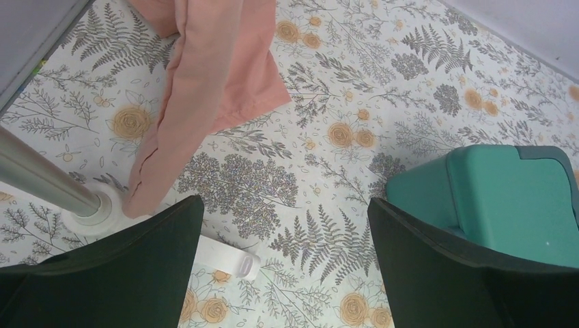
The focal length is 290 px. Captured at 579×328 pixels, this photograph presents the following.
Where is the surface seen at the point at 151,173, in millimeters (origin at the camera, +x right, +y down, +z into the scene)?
(-118, 5, 248)

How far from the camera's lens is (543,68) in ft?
2.01

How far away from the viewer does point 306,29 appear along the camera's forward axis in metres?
0.47

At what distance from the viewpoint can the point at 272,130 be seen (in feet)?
1.33

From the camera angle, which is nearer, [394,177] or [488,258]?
[488,258]

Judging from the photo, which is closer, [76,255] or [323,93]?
[76,255]

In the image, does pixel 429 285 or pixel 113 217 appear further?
pixel 113 217

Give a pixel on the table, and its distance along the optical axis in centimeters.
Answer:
(328, 184), 40.9 centimeters

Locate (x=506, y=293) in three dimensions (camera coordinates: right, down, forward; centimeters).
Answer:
(4.1, 2.4, 5.6)

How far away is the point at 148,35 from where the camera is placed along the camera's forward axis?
1.283 ft

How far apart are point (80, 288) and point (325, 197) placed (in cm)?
35.2

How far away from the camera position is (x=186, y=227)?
126mm

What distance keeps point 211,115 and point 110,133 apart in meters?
0.19

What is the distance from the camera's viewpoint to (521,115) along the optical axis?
558 millimetres

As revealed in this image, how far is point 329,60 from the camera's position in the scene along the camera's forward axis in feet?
1.52

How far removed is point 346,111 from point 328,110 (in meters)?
0.03

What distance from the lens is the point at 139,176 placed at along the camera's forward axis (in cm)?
24.7

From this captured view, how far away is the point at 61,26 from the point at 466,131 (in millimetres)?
621
